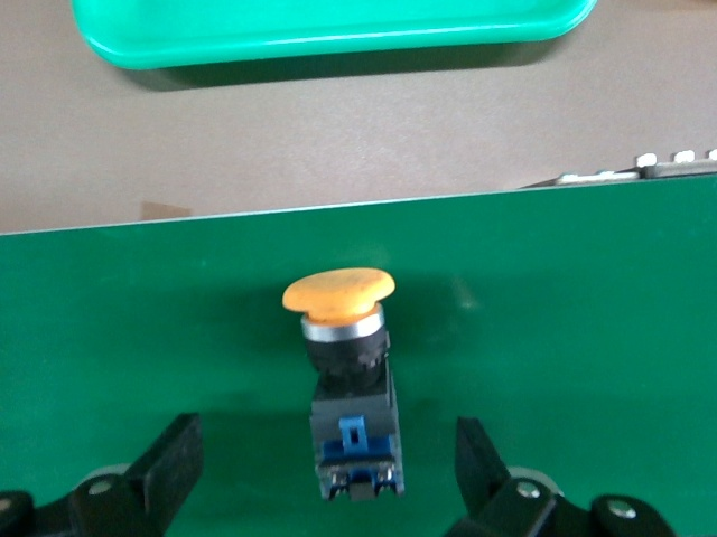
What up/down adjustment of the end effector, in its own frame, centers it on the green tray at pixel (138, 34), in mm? Up 175 millimetres.
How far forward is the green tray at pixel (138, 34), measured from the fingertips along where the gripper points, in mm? 83 millimetres.
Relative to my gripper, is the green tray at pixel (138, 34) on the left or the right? Left.
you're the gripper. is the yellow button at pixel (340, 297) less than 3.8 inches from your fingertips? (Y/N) Y.
